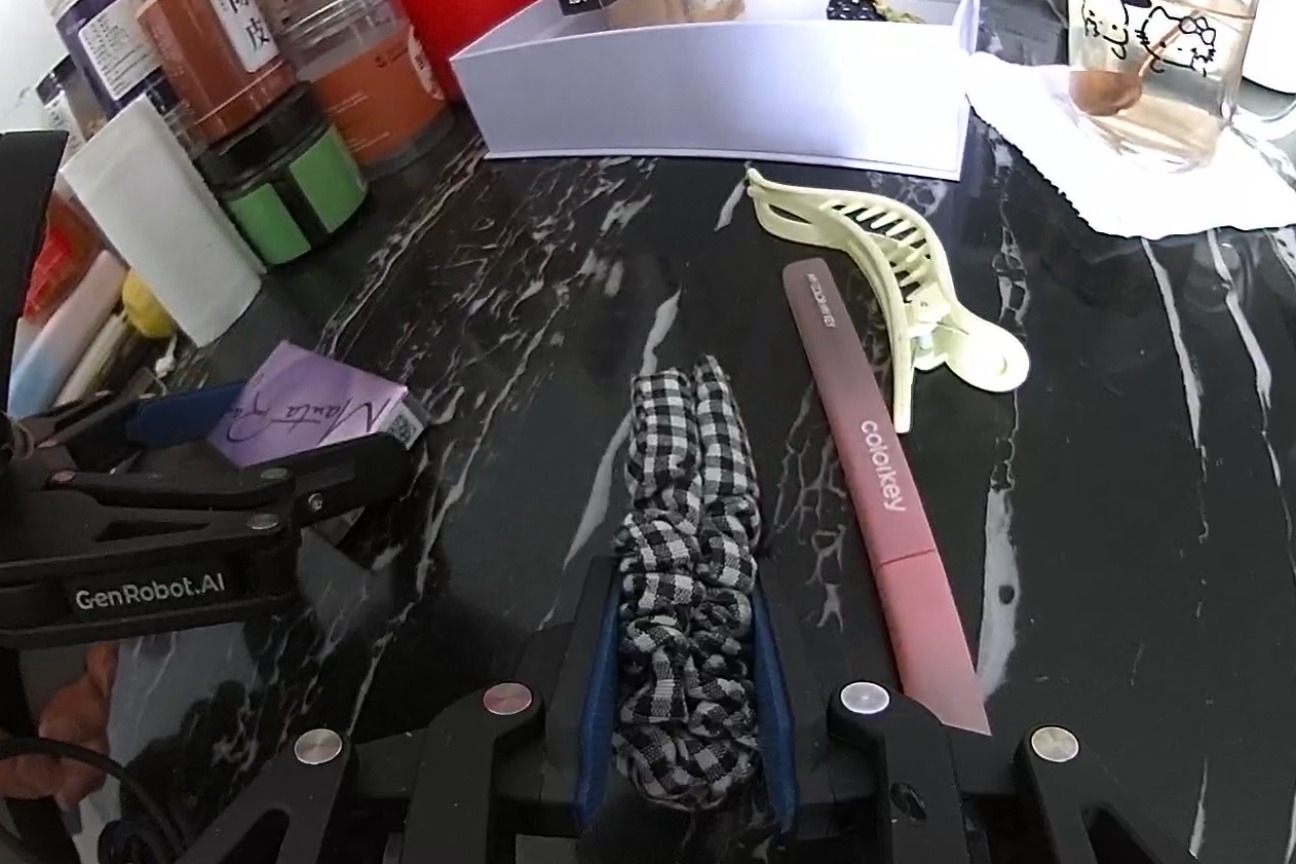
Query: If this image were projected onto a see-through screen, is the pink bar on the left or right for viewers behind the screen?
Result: left
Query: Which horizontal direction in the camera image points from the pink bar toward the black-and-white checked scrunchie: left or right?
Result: left
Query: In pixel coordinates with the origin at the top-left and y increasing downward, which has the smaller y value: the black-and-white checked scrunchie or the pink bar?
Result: the pink bar
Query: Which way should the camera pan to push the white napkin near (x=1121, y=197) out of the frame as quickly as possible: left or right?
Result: left
